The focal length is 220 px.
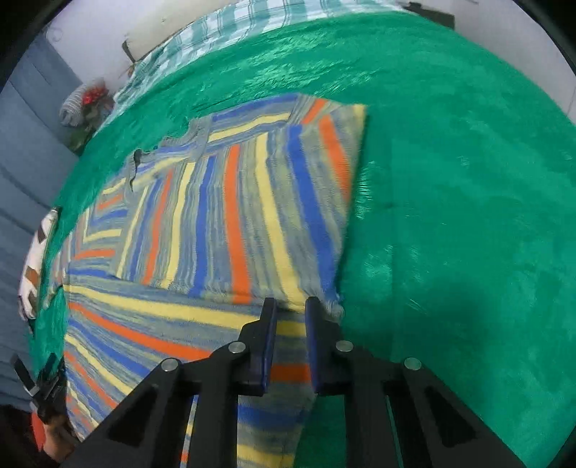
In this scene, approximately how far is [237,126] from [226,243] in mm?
120

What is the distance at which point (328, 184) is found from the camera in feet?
0.42

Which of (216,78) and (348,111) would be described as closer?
(348,111)

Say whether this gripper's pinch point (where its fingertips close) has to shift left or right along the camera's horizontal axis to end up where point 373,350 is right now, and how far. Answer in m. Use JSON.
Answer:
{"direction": "right", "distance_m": 0.039}

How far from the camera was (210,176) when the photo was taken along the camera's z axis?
16.3 centimetres

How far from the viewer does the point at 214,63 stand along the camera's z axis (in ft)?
1.23

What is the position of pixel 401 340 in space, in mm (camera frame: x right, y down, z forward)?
(54, 47, 93)

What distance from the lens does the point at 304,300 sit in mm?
111

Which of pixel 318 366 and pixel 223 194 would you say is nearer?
pixel 318 366

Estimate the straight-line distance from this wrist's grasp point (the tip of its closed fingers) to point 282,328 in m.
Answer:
0.02

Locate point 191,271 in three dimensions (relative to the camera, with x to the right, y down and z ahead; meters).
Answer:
(-0.066, 0.016, 0.135)

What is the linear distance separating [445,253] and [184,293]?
0.16m

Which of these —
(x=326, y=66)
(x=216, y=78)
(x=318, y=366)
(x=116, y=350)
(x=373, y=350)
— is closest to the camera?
(x=318, y=366)

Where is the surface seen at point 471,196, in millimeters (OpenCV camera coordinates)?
(110, -31, 101)

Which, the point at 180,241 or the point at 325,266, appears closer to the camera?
the point at 325,266

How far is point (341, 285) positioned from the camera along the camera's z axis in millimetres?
114

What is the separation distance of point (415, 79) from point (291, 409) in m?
0.29

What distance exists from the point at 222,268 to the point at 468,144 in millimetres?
191

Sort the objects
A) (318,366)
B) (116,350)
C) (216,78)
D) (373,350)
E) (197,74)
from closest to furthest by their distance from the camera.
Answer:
(318,366)
(373,350)
(116,350)
(216,78)
(197,74)

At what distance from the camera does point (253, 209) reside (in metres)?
0.14

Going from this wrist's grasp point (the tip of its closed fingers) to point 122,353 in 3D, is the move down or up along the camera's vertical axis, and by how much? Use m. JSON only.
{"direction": "down", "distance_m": 0.049}

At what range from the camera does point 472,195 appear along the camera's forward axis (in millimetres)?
100

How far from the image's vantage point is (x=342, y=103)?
158 mm

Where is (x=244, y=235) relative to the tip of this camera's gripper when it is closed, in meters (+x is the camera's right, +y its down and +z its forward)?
(-0.030, -0.043, 0.004)

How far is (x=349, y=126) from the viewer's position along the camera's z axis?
0.461ft

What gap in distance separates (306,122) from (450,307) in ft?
0.52

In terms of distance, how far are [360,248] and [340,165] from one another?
2.18 inches
